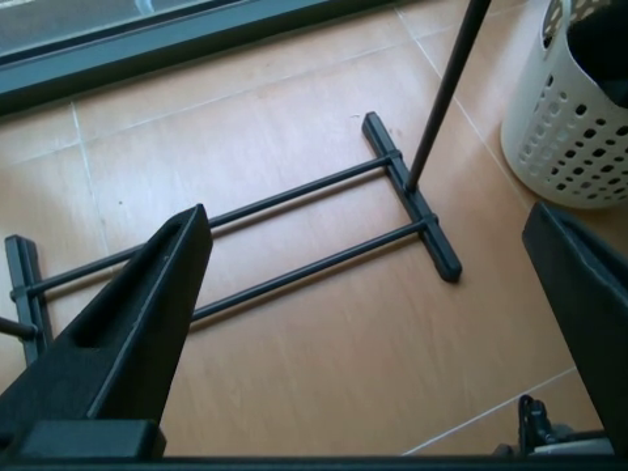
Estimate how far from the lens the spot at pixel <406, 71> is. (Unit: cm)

About 100.0 cm.

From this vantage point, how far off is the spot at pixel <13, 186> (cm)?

About 90.0 cm.

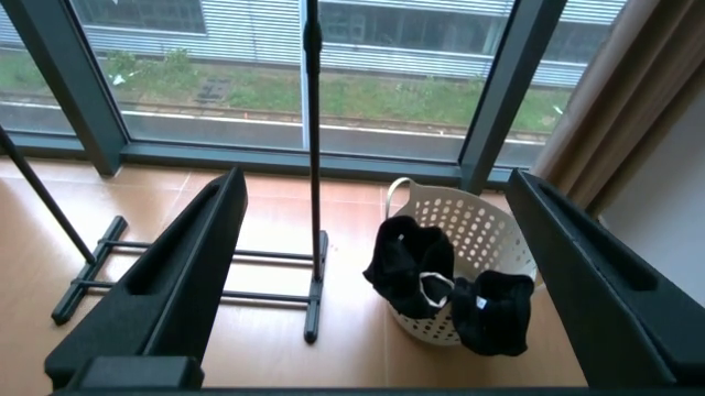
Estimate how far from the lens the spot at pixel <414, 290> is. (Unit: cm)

About 82.5 cm.

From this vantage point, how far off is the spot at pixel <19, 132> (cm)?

About 149.4 cm.

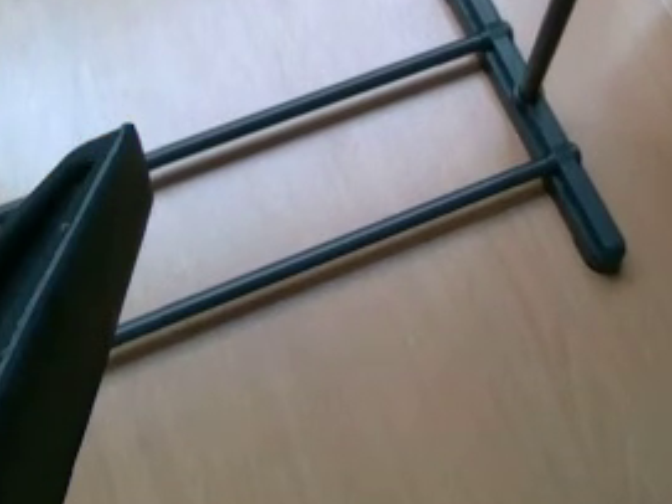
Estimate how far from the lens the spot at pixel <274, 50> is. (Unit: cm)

About 89.4 cm.

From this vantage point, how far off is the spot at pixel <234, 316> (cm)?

About 80.8 cm.

